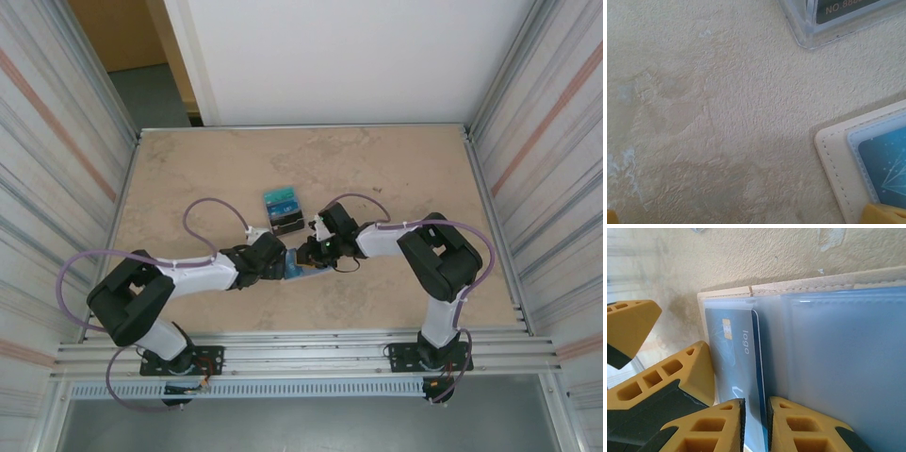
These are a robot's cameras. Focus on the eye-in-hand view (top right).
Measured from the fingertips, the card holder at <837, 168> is 4.5 cm away.
